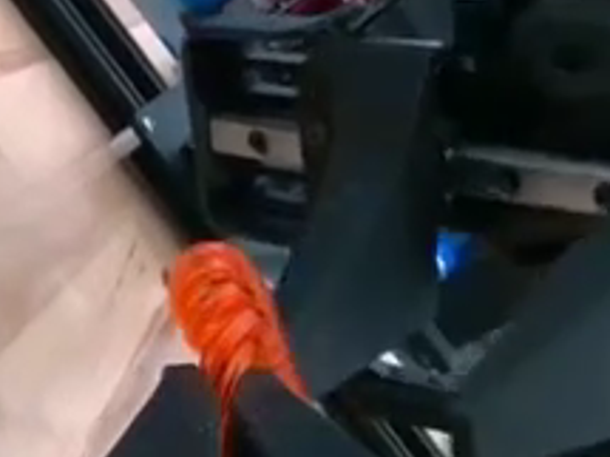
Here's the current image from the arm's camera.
From the lens, the spot at pixel (378, 100) is about 17.9 centimeters away.
Between the spot at pixel (398, 120) and the spot at pixel (75, 1), the one closer to the camera is the spot at pixel (398, 120).
The distance separating the spot at pixel (251, 92) and the spot at pixel (46, 342) is roughly 15.8 centimeters.
Relative to the camera, the spot at pixel (251, 92) sits at a depth of 22.2 centimeters.
The spot at pixel (46, 342) is at a depth of 33.4 centimeters.
Of the spot at pixel (330, 327) and the spot at pixel (421, 137), nearest the camera position is the spot at pixel (330, 327).
